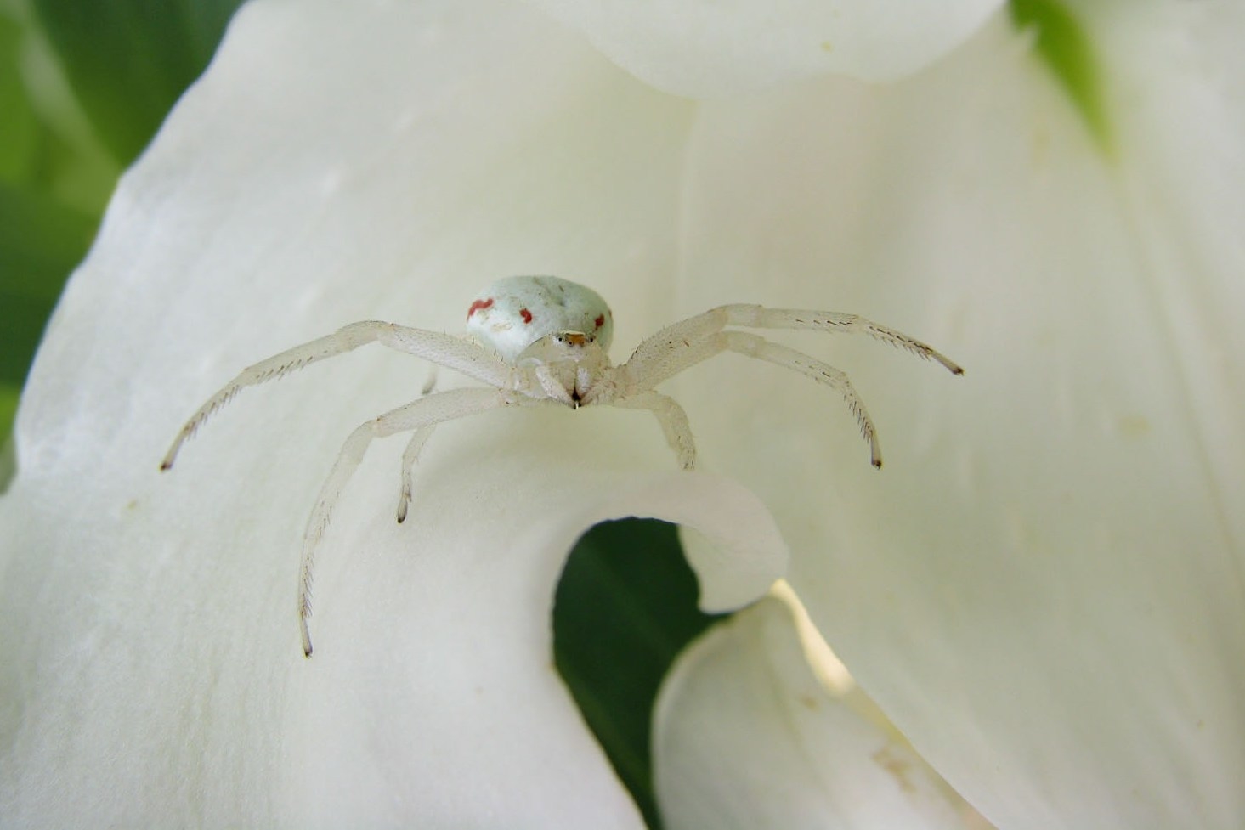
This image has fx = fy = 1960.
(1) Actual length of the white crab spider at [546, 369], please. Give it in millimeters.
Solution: It's about 25 mm long.
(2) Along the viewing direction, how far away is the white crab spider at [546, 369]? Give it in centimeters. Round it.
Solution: Its depth is about 7 cm.
